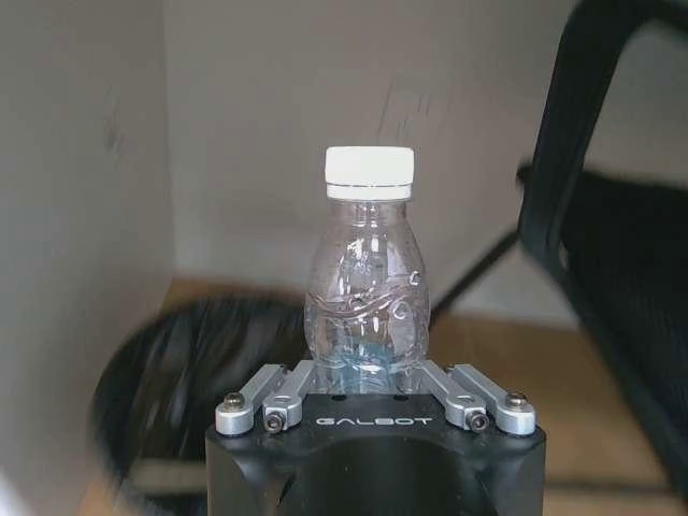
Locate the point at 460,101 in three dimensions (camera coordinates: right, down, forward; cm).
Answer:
(18.5, -24.4, 63.7)

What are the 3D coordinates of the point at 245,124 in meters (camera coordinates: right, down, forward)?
(-0.143, -0.211, 0.641)

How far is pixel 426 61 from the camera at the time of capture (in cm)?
60.6

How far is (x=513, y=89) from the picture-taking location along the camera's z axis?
63.0cm

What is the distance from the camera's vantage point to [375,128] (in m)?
0.646

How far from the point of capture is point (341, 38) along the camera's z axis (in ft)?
1.914

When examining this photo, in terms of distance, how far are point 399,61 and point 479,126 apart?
16.4 cm

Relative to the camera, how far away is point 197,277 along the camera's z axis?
0.807m

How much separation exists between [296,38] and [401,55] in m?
0.151

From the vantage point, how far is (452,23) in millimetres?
582

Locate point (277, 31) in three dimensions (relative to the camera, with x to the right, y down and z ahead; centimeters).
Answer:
(-8.4, -31.6, 57.2)

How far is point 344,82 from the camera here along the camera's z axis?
61.5 cm

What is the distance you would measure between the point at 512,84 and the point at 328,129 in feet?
0.933

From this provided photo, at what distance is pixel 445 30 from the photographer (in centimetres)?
58.6

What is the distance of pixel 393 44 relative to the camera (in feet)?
1.943

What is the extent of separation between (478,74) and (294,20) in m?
0.278

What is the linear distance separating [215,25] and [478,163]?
44.8cm

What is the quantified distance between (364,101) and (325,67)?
0.250ft
